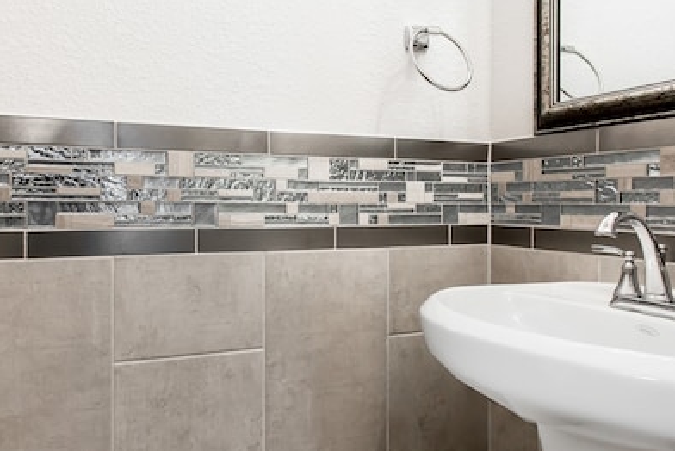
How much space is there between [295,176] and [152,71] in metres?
0.36

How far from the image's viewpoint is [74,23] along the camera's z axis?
0.96 m

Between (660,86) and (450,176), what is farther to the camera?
(450,176)

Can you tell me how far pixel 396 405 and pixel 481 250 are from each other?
426mm

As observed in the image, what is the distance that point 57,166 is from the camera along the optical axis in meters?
0.95

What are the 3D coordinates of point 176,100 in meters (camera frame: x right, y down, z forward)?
(-0.31, -0.24, 1.05)

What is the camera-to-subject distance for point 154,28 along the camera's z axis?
3.37 feet

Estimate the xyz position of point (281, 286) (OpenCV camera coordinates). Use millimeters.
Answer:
(-120, 126, 1158)

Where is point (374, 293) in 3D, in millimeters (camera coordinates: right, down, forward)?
(77, 150, 1260)

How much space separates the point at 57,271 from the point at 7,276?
81 millimetres

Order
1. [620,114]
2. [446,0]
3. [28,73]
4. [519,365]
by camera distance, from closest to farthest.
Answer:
[519,365], [28,73], [620,114], [446,0]

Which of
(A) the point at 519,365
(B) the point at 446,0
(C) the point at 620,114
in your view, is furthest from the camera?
(B) the point at 446,0

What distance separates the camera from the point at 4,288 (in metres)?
0.91

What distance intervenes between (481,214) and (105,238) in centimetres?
89

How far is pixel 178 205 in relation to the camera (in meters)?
1.06

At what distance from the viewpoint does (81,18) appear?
0.96 m

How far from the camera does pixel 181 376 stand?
106cm

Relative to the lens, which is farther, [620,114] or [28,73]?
[620,114]

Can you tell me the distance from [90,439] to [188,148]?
0.57 metres

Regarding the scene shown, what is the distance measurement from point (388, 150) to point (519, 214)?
339 millimetres

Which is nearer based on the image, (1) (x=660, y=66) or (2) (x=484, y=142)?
(1) (x=660, y=66)

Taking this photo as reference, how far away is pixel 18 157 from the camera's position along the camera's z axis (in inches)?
36.3

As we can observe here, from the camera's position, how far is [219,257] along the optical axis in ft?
3.60
